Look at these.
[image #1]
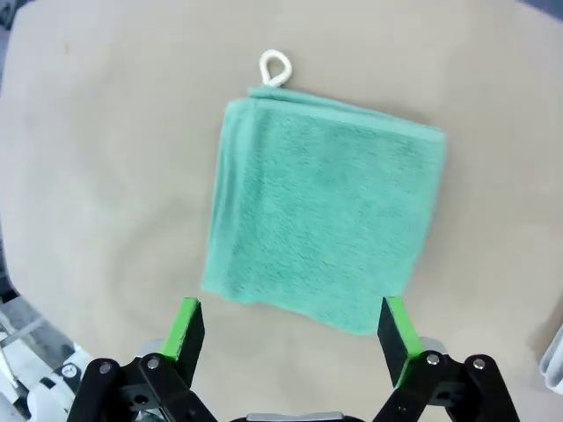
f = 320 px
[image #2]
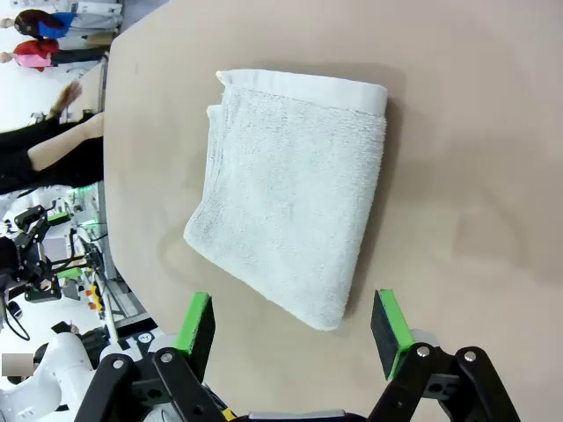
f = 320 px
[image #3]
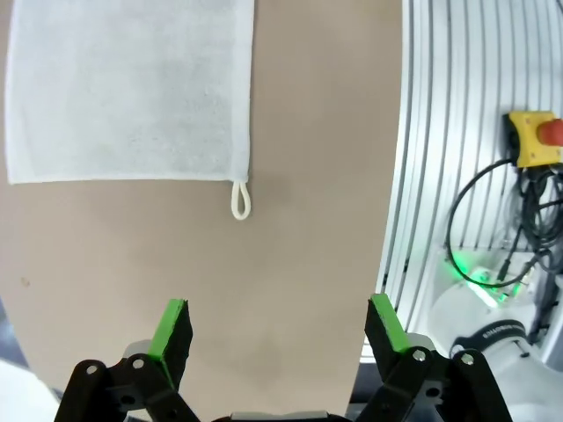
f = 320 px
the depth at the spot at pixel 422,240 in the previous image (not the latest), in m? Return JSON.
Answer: {"result_m": 0.187}
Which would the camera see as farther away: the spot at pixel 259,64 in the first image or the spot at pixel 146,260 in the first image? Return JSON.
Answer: {"result": "spot at pixel 146,260 in the first image"}
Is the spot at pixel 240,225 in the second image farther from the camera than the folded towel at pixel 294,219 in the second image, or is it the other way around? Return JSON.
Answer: {"result": "spot at pixel 240,225 in the second image"}
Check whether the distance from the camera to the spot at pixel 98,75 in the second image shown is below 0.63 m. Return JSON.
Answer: {"result": false}
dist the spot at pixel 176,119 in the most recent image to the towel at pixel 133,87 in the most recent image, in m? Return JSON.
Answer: {"result_m": 0.059}
